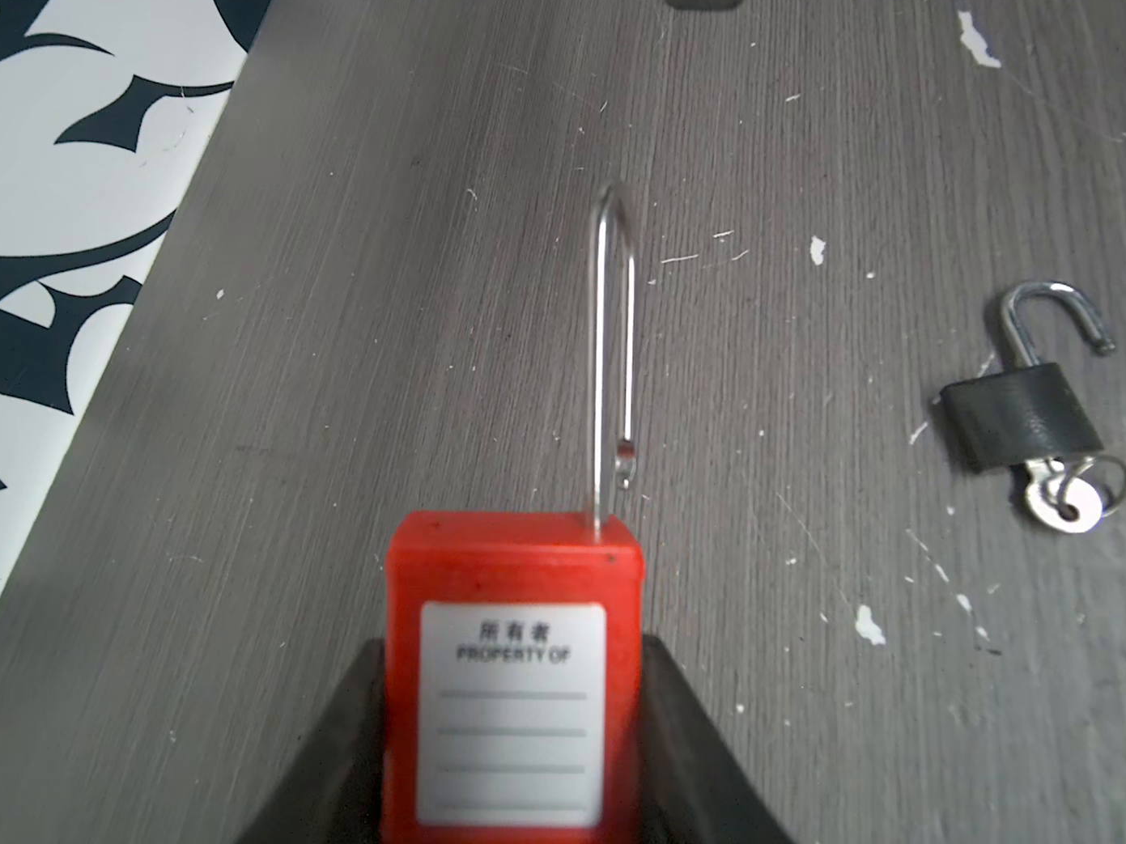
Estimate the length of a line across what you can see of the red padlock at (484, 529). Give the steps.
Real size ≈ 3.6 cm
Endpoints: (397, 528), (630, 532)
Size in the image = √((630 − 397)² + (532 − 528)²) = 233 px
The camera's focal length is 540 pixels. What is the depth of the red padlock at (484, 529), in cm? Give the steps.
Depth = focal length × real size ÷ size in the image = 540 × 3.6 ÷ 233 = 8.3 cm
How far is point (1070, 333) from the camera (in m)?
0.19
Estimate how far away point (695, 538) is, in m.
0.21
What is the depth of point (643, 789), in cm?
8.0
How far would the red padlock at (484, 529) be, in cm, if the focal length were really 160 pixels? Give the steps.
Depth = focal length × real size ÷ size in the image = 160 × 3.6 ÷ 233 = 2.5 cm
